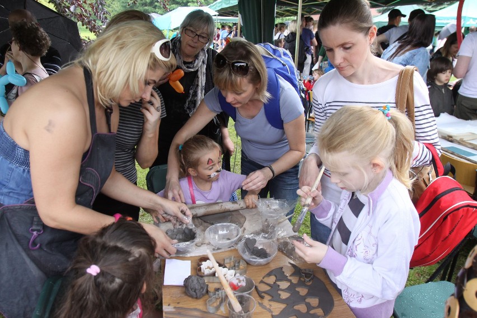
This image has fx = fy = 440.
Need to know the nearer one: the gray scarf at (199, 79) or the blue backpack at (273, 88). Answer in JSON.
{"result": "blue backpack"}
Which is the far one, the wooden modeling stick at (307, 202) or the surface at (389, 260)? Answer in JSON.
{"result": "wooden modeling stick at (307, 202)"}
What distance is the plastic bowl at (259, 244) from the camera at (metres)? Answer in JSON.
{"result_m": 1.38}
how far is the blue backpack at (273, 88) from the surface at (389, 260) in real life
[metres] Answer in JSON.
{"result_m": 0.80}
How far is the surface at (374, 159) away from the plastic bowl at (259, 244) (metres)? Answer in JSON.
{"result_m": 0.45}
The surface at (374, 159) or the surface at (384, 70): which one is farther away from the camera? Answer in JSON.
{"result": "surface at (384, 70)"}
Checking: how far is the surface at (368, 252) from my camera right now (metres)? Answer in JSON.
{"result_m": 1.22}
